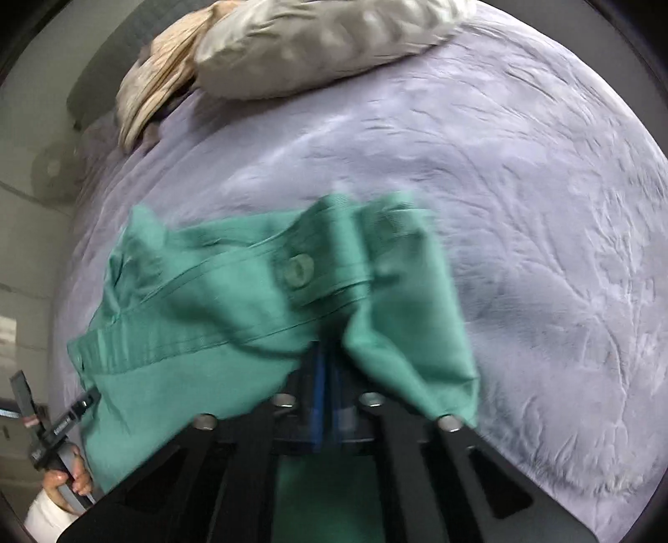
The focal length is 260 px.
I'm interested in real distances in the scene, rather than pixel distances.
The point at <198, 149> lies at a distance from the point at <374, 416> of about 28.6cm.
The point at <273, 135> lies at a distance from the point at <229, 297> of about 15.0cm.
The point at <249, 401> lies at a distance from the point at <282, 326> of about 4.5cm.
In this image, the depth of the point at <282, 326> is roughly 12.9cm.
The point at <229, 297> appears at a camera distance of 13.1cm.
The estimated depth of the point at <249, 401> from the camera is 12.2cm.
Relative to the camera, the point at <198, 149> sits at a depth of 22.4cm.
